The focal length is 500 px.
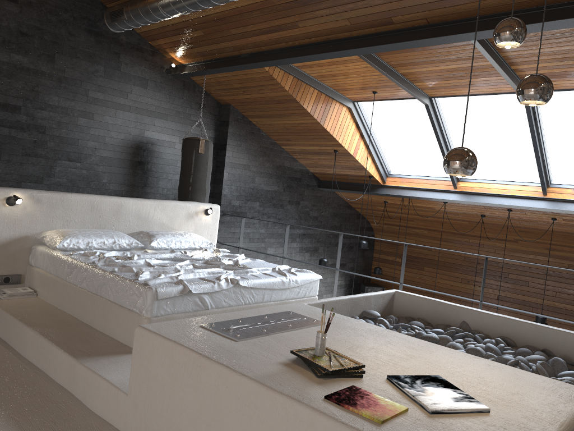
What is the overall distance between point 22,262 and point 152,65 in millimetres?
3516

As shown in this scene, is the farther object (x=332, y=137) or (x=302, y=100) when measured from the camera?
(x=332, y=137)

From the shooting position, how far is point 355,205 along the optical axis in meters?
10.4

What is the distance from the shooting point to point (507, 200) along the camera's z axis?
7306 mm

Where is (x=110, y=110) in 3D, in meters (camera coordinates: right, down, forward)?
(-2.31, -1.36, 6.51)

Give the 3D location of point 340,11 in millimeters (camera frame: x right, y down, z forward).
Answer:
(518, -1963, 4812)

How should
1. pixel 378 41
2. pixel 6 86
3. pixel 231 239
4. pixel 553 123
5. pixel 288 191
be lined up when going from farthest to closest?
pixel 288 191
pixel 231 239
pixel 553 123
pixel 6 86
pixel 378 41

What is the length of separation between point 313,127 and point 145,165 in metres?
2.52

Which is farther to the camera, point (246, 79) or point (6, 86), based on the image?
point (246, 79)

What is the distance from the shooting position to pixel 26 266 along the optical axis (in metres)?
4.50

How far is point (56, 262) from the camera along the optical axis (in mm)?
4142

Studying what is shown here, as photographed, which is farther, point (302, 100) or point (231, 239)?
point (231, 239)

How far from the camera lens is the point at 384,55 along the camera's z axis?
18.9ft

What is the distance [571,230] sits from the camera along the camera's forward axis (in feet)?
25.2

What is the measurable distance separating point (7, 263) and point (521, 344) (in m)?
4.29

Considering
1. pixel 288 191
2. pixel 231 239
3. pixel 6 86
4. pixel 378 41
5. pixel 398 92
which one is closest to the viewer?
pixel 378 41

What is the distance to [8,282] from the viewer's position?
4389 mm

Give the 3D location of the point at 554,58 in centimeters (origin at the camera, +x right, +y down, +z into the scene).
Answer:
(271, -158, 504)

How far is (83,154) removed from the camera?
6299 mm

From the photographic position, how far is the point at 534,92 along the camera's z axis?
208 cm

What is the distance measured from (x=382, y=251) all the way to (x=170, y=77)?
20.4 feet

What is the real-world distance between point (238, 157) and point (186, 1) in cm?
327

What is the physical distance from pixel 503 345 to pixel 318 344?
1.79m
